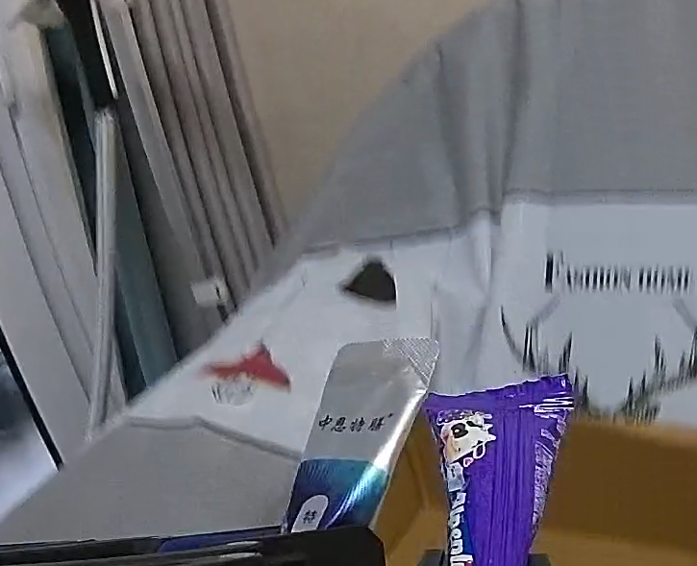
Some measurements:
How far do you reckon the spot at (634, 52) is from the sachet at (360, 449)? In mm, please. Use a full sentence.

The straight-line distance between the spot at (634, 52) and the sachet at (360, 449) is 537 mm.

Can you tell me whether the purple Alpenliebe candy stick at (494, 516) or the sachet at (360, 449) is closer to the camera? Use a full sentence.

Comparing the purple Alpenliebe candy stick at (494, 516) and the sachet at (360, 449), the smaller distance from the camera belongs to the purple Alpenliebe candy stick.

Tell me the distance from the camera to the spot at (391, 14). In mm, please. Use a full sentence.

The spot at (391, 14) has a depth from the camera of 941 mm.

